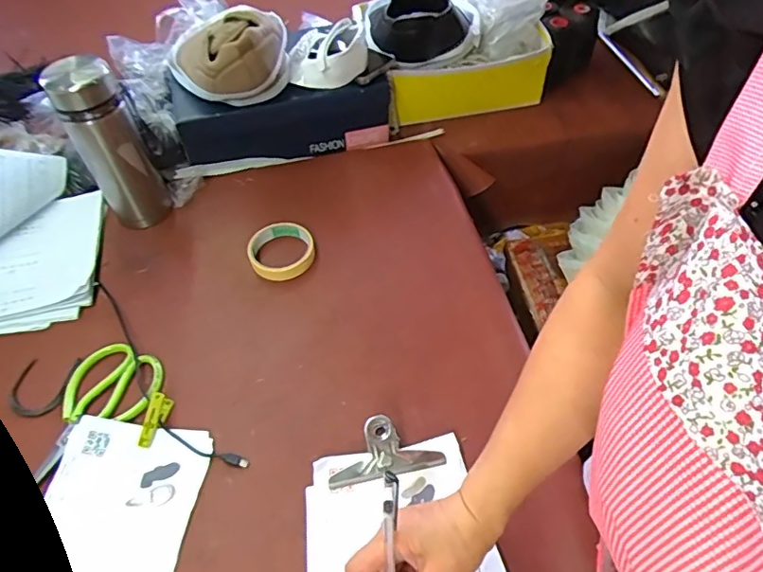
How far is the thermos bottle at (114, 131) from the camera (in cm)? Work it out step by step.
Edges: (63, 57), (155, 225)
Physical size ≈ 26.2 cm
Apparent size = √((155 − 63)² + (225 − 57)²) = 192 px
Focal length ≈ 530 px
Depth = focal length × physical size ÷ apparent size = 530 × 26.2 ÷ 192 = 72.3 cm
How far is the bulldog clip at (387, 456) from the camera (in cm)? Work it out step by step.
Edges: (328, 482), (445, 456)
Physical size ≈ 12.3 cm
Apparent size = √((445 − 328)² + (482 − 456)²) = 120 px
Depth = focal length × physical size ÷ apparent size = 530 × 12.3 ÷ 120 = 54.3 cm
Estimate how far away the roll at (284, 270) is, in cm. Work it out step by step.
Edges: (246, 251), (316, 251)
Physical size ≈ 9.5 cm
Apparent size = 316 − 246 = 70 px
Depth = focal length × physical size ÷ apparent size = 530 × 9.5 ÷ 70 = 71.9 cm
